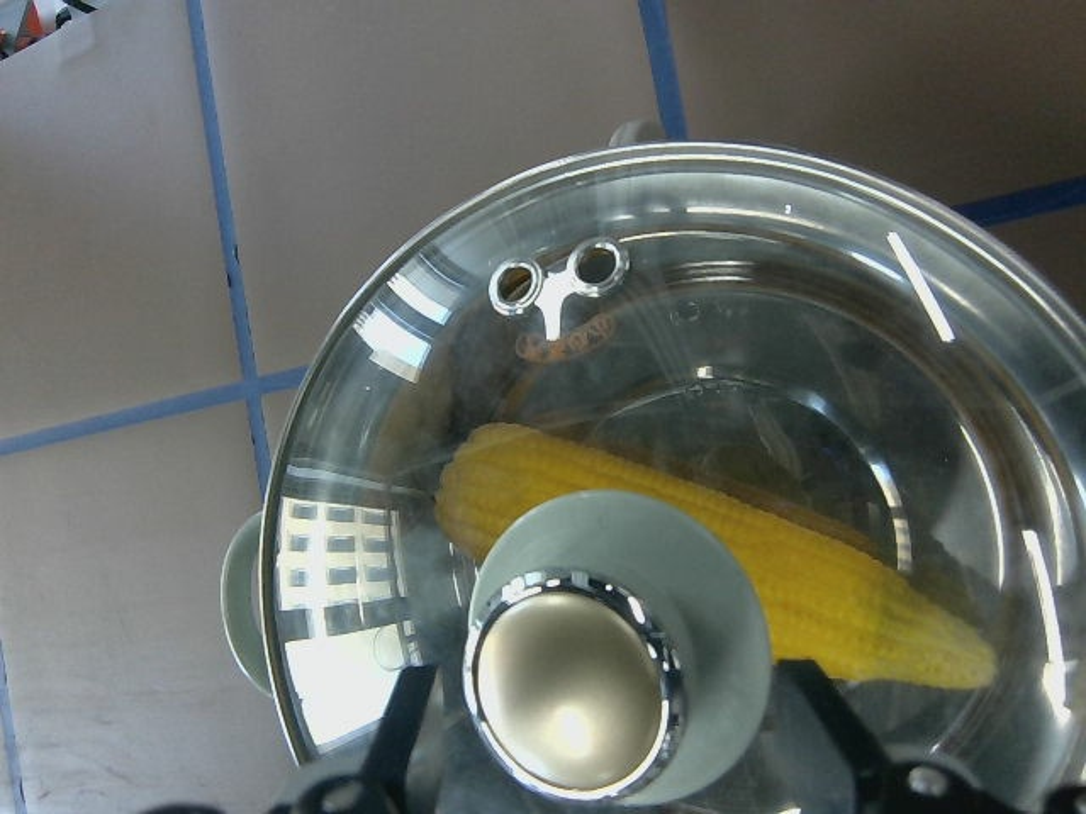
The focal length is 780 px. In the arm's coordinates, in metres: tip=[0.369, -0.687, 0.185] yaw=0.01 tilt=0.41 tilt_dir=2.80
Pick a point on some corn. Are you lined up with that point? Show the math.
Corn: pixel (842, 611)
Going straight down, the gripper lands at: (606, 696)
Error right in the picture ≈ 0.043 m
Error up in the picture ≈ 0.008 m
Picture right, in the arm's axes = (cos(yaw), sin(yaw)) = (cos(0.01), sin(0.01)) = (1.000, 0.010)
Picture up, in the arm's axes = (-sin(yaw), cos(yaw)) = (-0.010, 1.000)
Move = error right * picture right + error up * picture up = 0.043 * (1.000, 0.010) + 0.008 * (-0.010, 1.000) = (0.043, 0.008) m
New position = tip + move = (0.369, -0.687) + (0.043, 0.008) = (0.412, -0.679) m
Length of the move = sqrt(0.043^2 + 0.008^2) = 0.044 m
Lined up (within 0.02 m)? 0.044 >= 0.02, so no
